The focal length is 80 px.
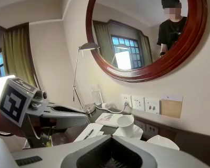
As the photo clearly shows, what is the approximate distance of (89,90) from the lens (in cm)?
105.3

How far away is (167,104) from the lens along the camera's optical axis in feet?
1.02

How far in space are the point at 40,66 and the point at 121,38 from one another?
121.6 cm

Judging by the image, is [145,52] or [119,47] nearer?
[145,52]

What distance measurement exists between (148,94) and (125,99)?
18.8 cm

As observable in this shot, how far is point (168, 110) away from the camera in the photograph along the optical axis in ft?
1.02

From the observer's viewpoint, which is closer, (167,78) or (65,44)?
(167,78)

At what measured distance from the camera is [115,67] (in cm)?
52.4

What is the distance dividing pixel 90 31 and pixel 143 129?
821 millimetres

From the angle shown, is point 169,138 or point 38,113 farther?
point 169,138

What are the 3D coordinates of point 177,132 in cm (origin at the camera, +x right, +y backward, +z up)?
(35.0, -25.0, -22.3)

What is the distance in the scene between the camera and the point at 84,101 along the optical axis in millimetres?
1416

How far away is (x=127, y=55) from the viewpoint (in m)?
0.42

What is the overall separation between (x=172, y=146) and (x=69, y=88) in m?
1.43

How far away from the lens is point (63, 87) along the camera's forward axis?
49.23 inches

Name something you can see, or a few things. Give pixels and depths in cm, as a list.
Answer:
- cup (125, 121): 35.7 cm

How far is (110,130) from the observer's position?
1.368 feet

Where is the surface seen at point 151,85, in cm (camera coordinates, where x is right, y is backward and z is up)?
(23.7, -36.9, -0.7)
